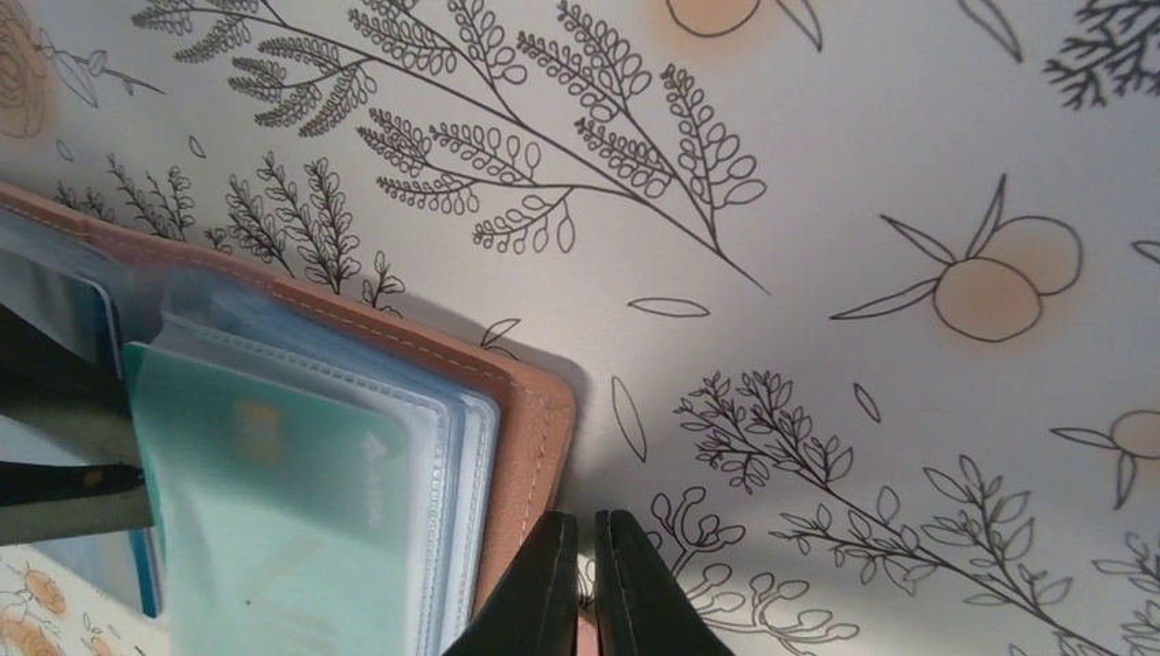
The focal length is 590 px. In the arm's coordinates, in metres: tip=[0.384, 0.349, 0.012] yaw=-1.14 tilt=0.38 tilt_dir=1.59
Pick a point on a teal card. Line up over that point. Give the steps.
Teal card: pixel (275, 465)
Spot straight below the gripper: (598, 536)
Gap right in the image ≈ -0.054 m
Gap up in the image ≈ 0.009 m
Image right, in the arm's axes = (cos(yaw), sin(yaw)) = (cos(-1.14), sin(-1.14)) = (0.418, -0.909)
Image up, in the arm's axes = (-sin(yaw), cos(yaw)) = (0.909, 0.418)
Move = gap right · image right + gap up · image up = -0.054 · (0.418, -0.909) + 0.009 · (0.909, 0.418) = (-0.014, 0.053) m
New position = tip + move = (0.384, 0.349) + (-0.014, 0.053) = (0.370, 0.402) m
Distance to move = √((-0.014)² + 0.053²) = 0.055 m
Lined up already (within 0.02 m)? 0.055 ≥ 0.02, so no
